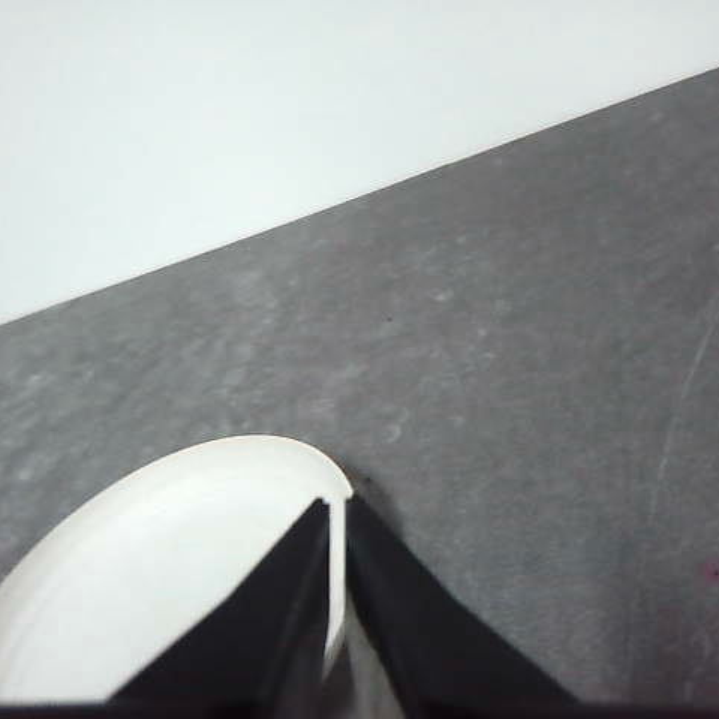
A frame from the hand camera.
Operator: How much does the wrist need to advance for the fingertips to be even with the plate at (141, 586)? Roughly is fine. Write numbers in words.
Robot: one hundred sixty-three millimetres
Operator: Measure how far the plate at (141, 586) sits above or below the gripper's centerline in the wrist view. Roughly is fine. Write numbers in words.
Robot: down by one hundred fifty-one millimetres
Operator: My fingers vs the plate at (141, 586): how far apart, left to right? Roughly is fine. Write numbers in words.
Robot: left by ninety-four millimetres
